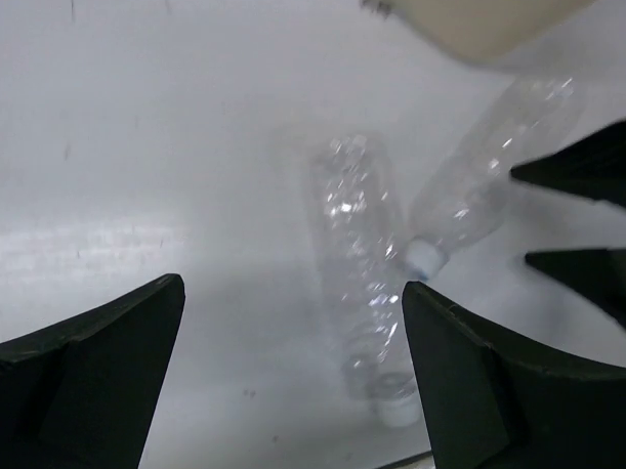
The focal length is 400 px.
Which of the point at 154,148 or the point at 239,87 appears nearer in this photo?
the point at 154,148

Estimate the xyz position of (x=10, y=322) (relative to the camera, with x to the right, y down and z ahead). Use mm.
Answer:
(-192, 56, 250)

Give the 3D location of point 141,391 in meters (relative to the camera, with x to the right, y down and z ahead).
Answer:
(-0.050, 0.046, 0.114)

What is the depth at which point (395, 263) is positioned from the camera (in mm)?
337

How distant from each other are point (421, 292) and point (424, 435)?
26.0cm

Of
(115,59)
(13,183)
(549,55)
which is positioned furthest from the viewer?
(549,55)

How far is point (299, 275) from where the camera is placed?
1.019 ft

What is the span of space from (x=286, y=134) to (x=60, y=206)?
0.17 m

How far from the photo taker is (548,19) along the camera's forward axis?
0.986ft

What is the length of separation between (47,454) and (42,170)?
0.800 ft

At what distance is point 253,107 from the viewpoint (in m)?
0.31

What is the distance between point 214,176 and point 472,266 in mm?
236

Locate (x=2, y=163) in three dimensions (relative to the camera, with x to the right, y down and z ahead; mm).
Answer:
(-201, -46, 256)

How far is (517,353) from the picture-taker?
7.8cm

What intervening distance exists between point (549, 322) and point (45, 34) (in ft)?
1.56

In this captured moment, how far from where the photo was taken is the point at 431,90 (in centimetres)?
36.3

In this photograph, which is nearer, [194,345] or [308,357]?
[194,345]

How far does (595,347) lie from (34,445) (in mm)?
471

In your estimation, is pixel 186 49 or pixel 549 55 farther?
pixel 549 55

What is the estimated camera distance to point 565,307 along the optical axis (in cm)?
38.9

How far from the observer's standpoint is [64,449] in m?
0.08

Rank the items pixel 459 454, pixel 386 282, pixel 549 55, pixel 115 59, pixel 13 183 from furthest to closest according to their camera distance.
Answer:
pixel 549 55 → pixel 386 282 → pixel 115 59 → pixel 13 183 → pixel 459 454

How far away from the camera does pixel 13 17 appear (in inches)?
10.43
